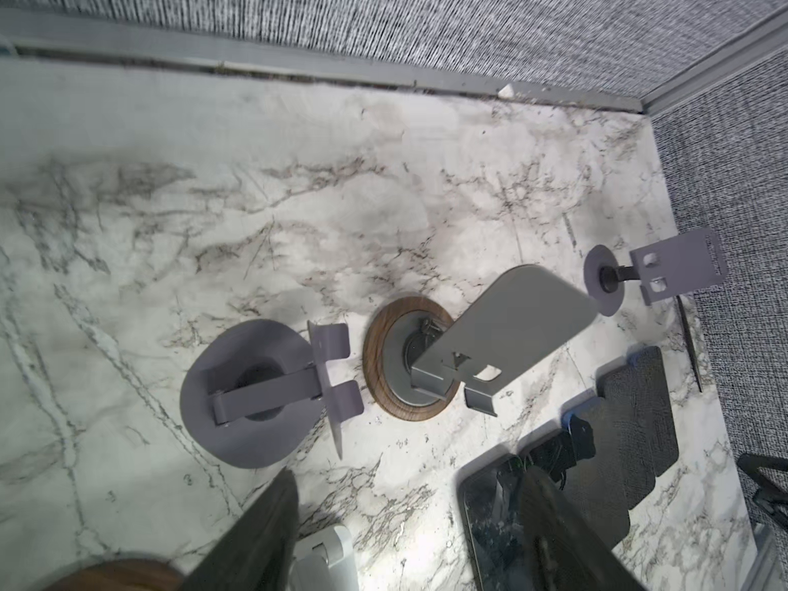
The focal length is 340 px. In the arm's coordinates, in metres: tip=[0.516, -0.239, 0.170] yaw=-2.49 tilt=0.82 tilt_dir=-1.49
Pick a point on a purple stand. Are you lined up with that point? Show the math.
Purple stand: at (249, 398)
Going straight down, the gripper lands at: (286, 419)
Offset right in the picture ≈ -0.026 m
Offset up in the picture ≈ 0.015 m
Picture right, in the arm's axes = (cos(yaw), sin(yaw)) = (cos(-2.49), sin(-2.49)) = (-0.795, -0.606)
Picture up, in the arm's axes = (-sin(yaw), cos(yaw)) = (0.606, -0.795)
Move = offset right × picture right + offset up × picture up = -0.026 × (-0.795, -0.606) + 0.015 × (0.606, -0.795) = (0.030, 0.004) m
Goal = tip + move = (0.516, -0.239) + (0.030, 0.004) = (0.546, -0.235) m
Distance to move = √(0.030² + 0.004²) = 0.030 m
Lined up (within 0.02 m)? 0.030 ≥ 0.02, so no
